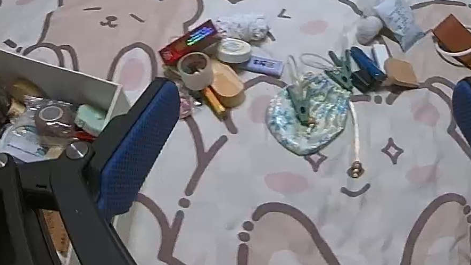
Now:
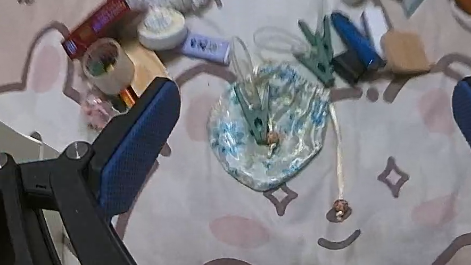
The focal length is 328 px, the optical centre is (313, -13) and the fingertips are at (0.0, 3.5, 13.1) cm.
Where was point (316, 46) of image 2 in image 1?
[341, 66]
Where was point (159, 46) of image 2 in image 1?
[234, 60]
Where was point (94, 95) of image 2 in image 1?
[182, 91]
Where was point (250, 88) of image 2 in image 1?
[298, 89]
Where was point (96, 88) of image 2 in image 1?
[183, 86]
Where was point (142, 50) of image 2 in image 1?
[219, 63]
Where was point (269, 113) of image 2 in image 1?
[309, 105]
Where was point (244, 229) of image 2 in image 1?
[288, 181]
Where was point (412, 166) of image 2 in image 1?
[406, 144]
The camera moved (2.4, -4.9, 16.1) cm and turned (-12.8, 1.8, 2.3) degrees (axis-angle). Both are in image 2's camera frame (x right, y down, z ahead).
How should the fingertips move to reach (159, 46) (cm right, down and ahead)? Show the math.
In image 1: (234, 60)
Lens distortion: too large to triangulate
Estimated depth ≈ 28.5 cm
Right of the camera ≈ -14.6 cm
Down from the camera ≈ 5.6 cm
From the fingertips = (right, down, depth) − fingertips = (-14.6, 5.6, 28.5) − (0.0, 3.5, 13.1) = (-14.6, 2.1, 15.4) cm
Would the fingertips close on that exact spot? no
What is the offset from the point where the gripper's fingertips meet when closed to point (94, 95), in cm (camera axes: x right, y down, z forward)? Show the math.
In image 1: (182, 91)
Lens distortion: too large to triangulate
Estimated depth ≈ 25.2 cm
Right of the camera ≈ -21.0 cm
Down from the camera ≈ 10.4 cm
From the fingertips = (right, down, depth) − fingertips = (-21.0, 10.4, 25.2) − (0.0, 3.5, 13.1) = (-21.0, 6.9, 12.1) cm
Would the fingertips close on that exact spot? no
